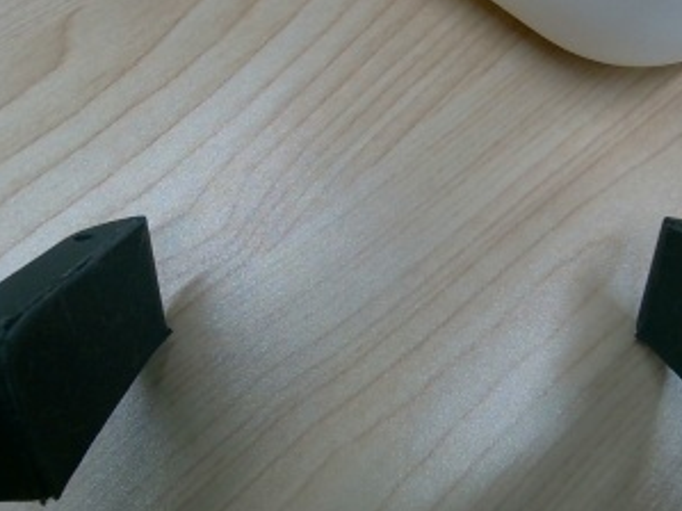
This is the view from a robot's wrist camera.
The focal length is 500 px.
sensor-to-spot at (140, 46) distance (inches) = 5.4
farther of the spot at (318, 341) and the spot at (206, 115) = spot at (206, 115)
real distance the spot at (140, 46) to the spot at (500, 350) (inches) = 4.9
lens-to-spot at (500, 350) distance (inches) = 4.3
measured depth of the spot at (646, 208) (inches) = 4.7
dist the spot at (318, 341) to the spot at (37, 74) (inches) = 4.1
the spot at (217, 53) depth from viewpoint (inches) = 5.4
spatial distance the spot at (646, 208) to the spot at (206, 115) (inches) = 4.5
